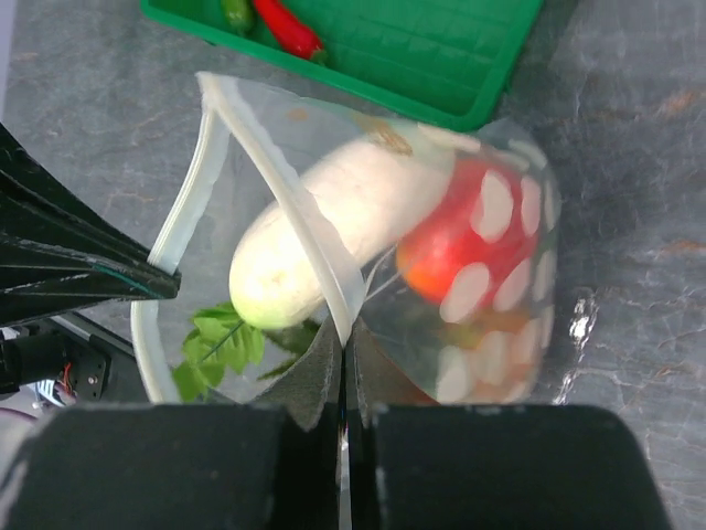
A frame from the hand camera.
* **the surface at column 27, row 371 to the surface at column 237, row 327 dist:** 47.7 cm.
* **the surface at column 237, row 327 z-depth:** 22.0 cm.
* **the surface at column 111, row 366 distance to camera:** 55.5 cm.
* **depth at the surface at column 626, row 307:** 31.3 cm.
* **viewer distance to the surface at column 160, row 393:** 20.7 cm.
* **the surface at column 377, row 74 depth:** 38.5 cm.
